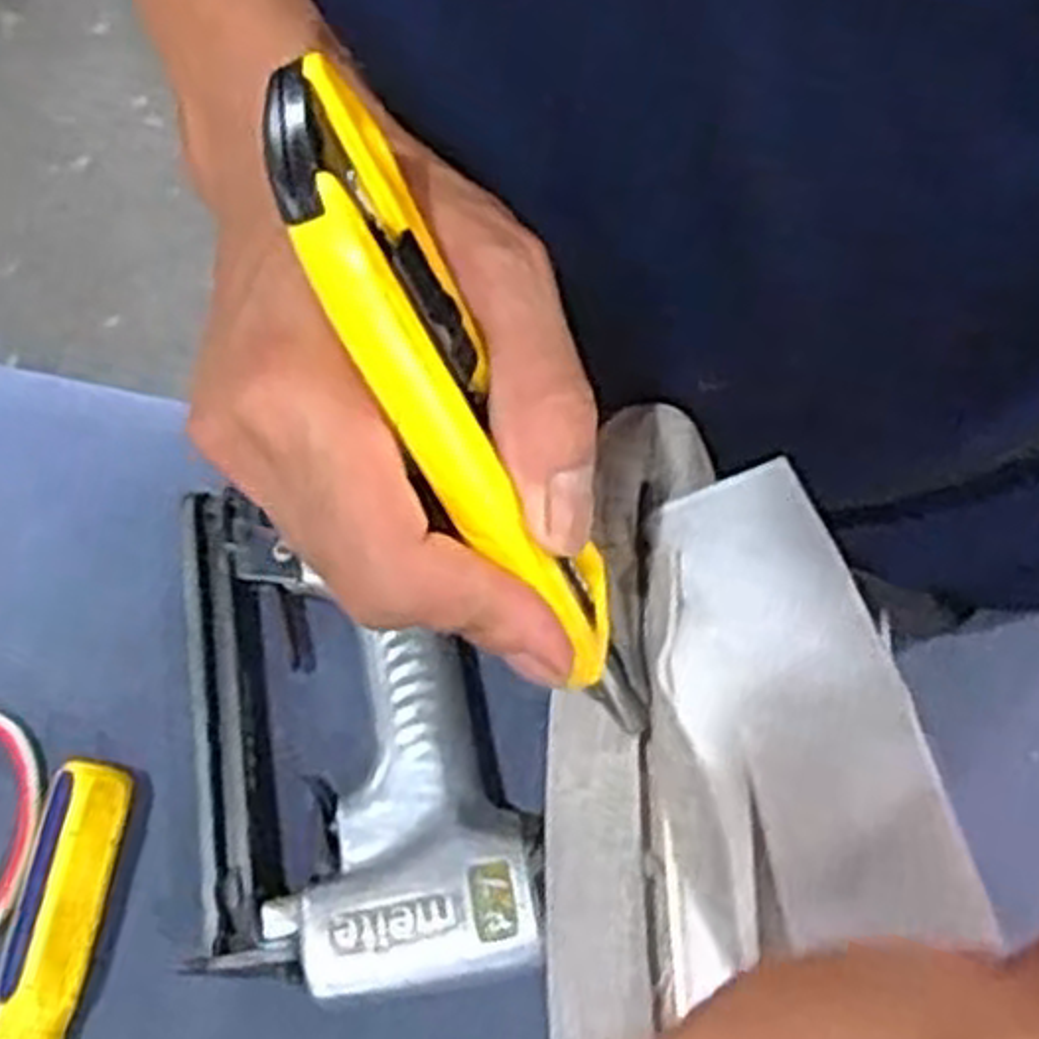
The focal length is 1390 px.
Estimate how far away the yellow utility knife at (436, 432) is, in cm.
28.0
